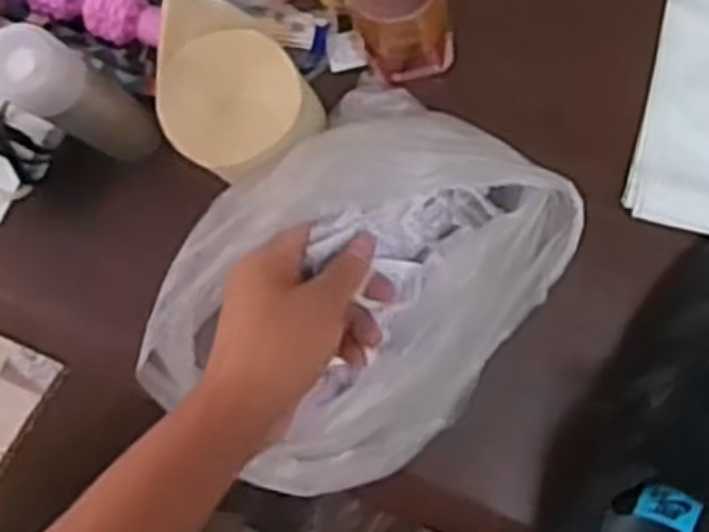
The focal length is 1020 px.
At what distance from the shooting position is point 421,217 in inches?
28.66

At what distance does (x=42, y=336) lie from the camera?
2.767ft

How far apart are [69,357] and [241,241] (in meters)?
0.32

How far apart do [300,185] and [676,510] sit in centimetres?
28.1

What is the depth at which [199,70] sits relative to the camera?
2.110 feet

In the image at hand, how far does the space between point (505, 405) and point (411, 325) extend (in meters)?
0.12

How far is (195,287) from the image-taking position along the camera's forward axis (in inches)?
23.73

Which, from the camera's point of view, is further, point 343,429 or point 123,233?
point 123,233

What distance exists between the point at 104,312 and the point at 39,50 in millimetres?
302

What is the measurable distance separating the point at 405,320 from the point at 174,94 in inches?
8.02

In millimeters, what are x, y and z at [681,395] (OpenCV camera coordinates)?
(201, 80, 618)

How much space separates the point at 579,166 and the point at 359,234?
0.22 m

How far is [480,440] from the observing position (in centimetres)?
73.6

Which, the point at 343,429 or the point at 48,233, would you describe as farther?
the point at 48,233

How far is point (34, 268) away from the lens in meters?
0.82

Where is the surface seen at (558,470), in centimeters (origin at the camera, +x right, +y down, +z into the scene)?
(13.9, 13.9, 69.7)

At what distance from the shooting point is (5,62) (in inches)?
23.49

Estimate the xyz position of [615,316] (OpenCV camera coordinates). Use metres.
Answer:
(0.188, 0.037, 0.726)

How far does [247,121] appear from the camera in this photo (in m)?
0.64

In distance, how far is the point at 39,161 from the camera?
725 mm
